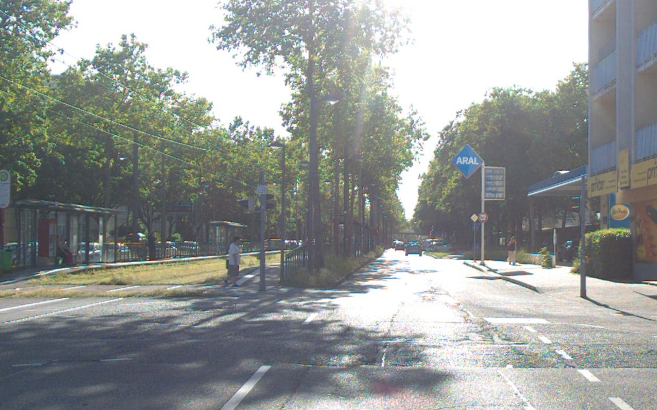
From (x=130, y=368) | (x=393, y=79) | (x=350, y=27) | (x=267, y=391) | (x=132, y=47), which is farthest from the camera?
(x=393, y=79)

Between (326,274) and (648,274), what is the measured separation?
1196 cm

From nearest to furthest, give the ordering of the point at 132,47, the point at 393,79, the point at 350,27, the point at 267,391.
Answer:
the point at 267,391, the point at 350,27, the point at 132,47, the point at 393,79

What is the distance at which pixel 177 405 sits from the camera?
8329 mm

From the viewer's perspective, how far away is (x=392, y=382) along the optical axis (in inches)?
379

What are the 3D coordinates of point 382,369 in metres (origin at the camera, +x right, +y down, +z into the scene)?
(0.62, 1.78, 10.51)

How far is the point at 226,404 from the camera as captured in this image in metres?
8.44

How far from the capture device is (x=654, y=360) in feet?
36.9

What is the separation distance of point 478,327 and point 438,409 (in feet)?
25.2

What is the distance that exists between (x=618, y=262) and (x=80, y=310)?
2327cm

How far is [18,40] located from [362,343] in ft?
91.1

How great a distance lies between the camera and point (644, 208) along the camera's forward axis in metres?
33.9

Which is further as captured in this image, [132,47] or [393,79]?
[393,79]

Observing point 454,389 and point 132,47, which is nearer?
point 454,389

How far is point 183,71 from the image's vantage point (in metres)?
61.8

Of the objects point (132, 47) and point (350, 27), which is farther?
point (132, 47)

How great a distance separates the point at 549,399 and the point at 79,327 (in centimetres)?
933

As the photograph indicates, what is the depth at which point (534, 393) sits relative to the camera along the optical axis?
8.91 m

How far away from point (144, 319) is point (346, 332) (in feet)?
13.5

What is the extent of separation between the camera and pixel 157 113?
5121cm

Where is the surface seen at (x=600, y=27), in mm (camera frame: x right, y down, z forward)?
(10719, -6699, 35953)

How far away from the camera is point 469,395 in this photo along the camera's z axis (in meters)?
8.82

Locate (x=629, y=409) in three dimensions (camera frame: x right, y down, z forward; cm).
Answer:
(269, 175, 807)
